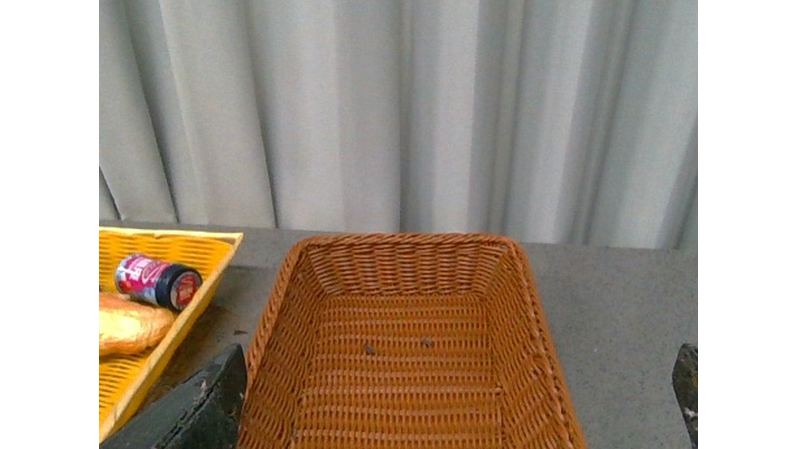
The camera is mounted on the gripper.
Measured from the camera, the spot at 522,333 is 441 mm away.
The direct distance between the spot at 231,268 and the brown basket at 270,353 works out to 246 mm.
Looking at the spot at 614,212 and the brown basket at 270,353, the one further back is the spot at 614,212.
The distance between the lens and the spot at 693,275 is 618 mm.
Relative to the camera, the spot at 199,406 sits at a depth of 84 mm.
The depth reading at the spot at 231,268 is 636 mm.
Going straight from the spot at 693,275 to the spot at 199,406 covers 662 mm.
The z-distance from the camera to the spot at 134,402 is 388 mm.
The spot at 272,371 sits 410 mm from the camera.
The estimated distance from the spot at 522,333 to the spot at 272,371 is 210 mm.
